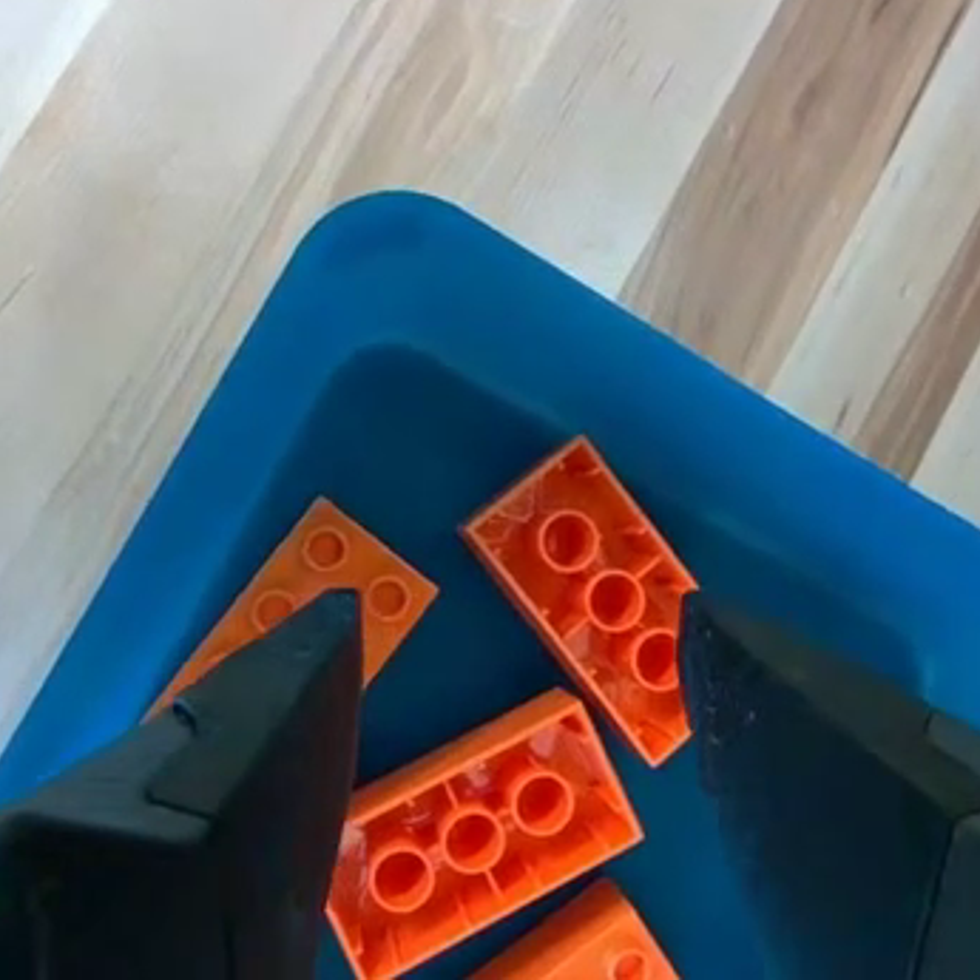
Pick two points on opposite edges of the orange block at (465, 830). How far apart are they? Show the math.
Actual size ≈ 3.7 cm
Edges: (427, 758), (509, 914)
Size in the image = √((509 - 427)² + (914 - 758)²) = 176 px
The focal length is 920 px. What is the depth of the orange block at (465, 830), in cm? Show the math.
Depth = focal length × actual size / size in the image = 920 × 3.7 / 176 = 19.3 cm
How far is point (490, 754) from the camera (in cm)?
19.2
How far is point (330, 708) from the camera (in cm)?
8.7
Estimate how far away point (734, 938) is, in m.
0.213
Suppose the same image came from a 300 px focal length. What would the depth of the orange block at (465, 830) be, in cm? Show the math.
Depth = focal length × actual size / size in the image = 300 × 3.7 / 176 = 6.3 cm
